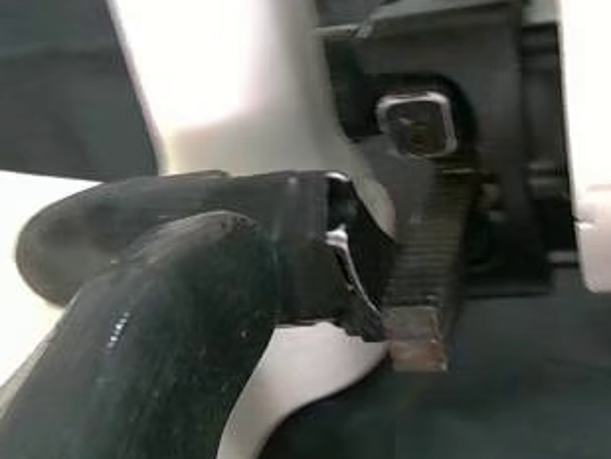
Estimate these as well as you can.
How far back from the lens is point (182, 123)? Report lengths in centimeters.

roughly 16.0 cm

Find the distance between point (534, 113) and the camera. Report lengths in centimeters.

roughly 12.9 cm

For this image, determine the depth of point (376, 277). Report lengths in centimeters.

roughly 13.2 cm

